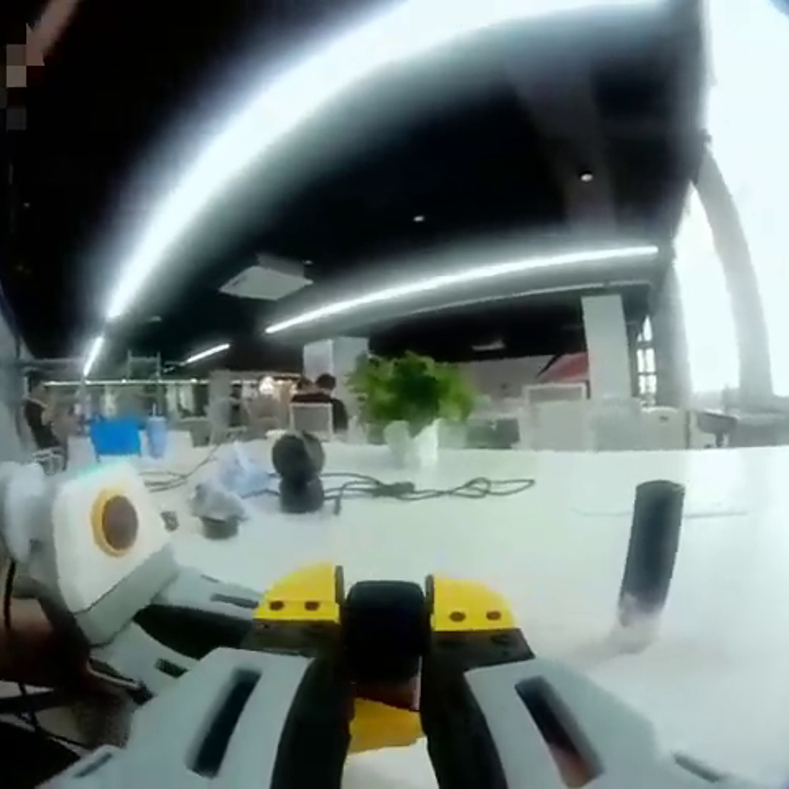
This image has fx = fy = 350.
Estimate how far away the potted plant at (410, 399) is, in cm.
89.8
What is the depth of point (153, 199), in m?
1.86
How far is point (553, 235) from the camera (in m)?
3.02
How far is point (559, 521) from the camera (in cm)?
43.5
